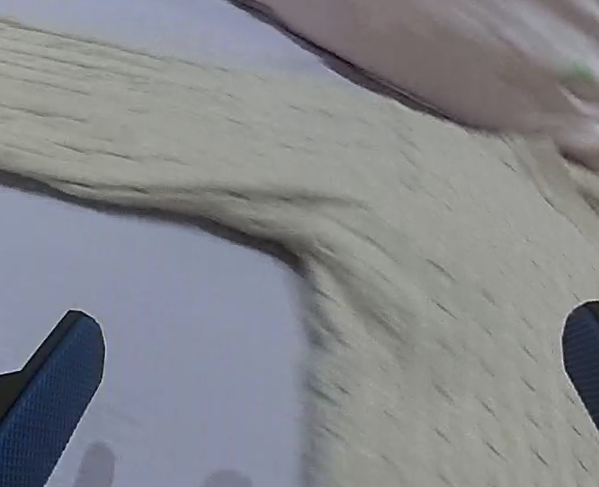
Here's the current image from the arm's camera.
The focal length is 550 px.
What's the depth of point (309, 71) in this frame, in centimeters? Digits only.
34.8
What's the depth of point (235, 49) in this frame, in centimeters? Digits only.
32.4
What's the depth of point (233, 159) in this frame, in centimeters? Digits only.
25.1
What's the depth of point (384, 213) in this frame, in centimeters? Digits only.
28.3
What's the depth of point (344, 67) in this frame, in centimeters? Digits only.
37.2
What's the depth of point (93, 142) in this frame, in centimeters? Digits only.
22.5
